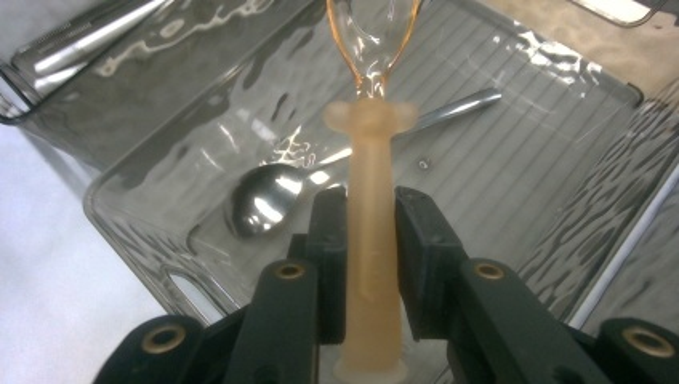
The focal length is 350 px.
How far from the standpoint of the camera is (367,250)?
0.08m

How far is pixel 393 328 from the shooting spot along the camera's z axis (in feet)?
0.26

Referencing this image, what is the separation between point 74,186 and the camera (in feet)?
0.71

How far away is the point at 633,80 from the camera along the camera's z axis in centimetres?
21.0

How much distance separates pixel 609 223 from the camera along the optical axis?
4.98 inches

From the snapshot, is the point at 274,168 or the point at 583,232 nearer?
the point at 583,232

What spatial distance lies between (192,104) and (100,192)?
0.05 m

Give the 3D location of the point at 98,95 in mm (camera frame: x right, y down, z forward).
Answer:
(-111, -45, 159)

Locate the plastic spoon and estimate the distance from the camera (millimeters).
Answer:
(369, 232), 80 millimeters

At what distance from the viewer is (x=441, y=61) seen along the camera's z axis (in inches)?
9.00

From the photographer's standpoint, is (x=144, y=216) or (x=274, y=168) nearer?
(x=144, y=216)

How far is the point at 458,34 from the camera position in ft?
0.77

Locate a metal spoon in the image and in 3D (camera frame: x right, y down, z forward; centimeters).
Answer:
[268,199], at (-4.0, 0.4, 19.6)

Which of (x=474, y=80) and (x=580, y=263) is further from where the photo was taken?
(x=474, y=80)

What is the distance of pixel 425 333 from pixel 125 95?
0.17m

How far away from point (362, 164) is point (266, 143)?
0.13 metres

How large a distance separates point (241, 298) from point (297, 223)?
0.05m

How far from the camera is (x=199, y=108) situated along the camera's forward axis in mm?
144

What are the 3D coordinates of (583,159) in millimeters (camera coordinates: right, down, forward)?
(142, -19, 201)
